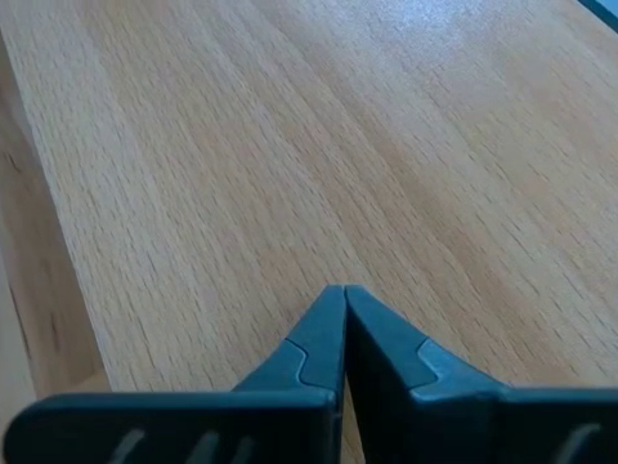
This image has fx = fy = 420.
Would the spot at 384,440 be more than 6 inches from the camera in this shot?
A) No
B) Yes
A)
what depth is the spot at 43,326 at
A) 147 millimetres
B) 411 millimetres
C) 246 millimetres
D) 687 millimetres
C)
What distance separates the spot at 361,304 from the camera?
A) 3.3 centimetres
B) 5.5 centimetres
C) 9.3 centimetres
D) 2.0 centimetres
C)
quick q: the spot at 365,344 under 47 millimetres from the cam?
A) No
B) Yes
A)
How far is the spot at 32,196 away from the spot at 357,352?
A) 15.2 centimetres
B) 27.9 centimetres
B)
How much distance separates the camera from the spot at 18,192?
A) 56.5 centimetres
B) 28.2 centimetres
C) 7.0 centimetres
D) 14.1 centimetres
B)
